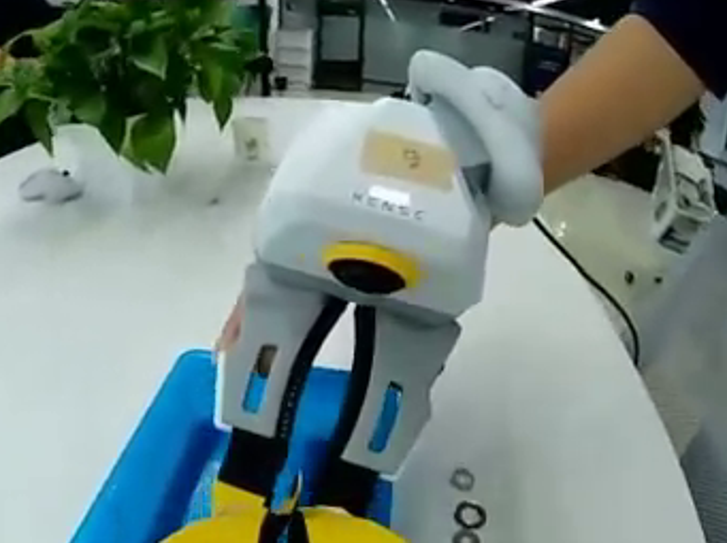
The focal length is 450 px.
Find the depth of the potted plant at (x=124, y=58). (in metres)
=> 0.400 metres from the camera.
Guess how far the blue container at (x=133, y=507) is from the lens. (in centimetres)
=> Looks like 16.2 centimetres.
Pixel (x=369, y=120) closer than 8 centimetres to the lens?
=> No.
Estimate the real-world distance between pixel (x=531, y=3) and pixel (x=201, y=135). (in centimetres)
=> I get 593.7 centimetres.
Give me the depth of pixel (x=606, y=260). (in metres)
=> Approximately 2.598 metres.
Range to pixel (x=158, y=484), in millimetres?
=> Its depth is about 186 millimetres.
